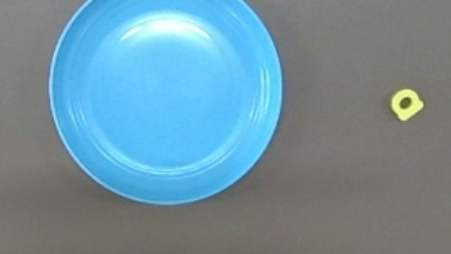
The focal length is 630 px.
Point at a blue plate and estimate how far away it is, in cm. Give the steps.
Location: (165, 70)
Opposite edges: (51, 87), (280, 87)
Apparent span = 280 - 51 = 229 px
Real span ≈ 19.5 cm
Distance = focal length · real span / apparent span = 630 · 19.5 / 229 = 53.6 cm
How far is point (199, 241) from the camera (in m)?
0.591
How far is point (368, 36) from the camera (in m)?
0.549
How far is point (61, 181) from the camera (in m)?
0.579
